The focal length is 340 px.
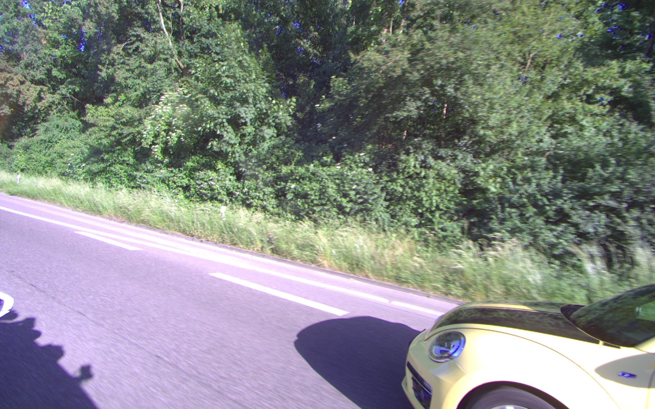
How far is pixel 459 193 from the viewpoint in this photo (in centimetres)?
1211

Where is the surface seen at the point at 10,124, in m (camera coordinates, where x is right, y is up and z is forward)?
(-28.83, 7.72, 30.45)

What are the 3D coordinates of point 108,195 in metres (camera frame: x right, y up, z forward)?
(-10.85, 0.85, 16.56)

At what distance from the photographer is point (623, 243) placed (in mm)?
7927

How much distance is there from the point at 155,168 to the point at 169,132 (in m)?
2.03

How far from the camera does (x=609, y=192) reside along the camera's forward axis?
8207mm

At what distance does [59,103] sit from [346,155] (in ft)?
107

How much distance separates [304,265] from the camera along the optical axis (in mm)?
9290

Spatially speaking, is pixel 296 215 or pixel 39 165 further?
pixel 39 165

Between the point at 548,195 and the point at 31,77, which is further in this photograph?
the point at 31,77

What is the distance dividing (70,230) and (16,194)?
15.3m

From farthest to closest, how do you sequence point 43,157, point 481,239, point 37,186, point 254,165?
point 43,157
point 37,186
point 254,165
point 481,239

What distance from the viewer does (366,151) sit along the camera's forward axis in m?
12.2

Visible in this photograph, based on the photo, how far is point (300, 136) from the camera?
17.2 metres

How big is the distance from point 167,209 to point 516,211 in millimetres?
11951

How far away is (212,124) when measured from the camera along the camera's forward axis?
14033mm

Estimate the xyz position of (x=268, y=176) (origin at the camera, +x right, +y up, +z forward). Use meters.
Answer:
(-2.41, 1.46, 13.52)

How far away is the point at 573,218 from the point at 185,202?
15.0 metres

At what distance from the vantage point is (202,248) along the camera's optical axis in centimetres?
997

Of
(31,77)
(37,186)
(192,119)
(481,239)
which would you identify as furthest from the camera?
(31,77)

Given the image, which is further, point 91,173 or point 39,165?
point 39,165

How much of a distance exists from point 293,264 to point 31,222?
28.1 feet

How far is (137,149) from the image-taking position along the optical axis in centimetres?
1873
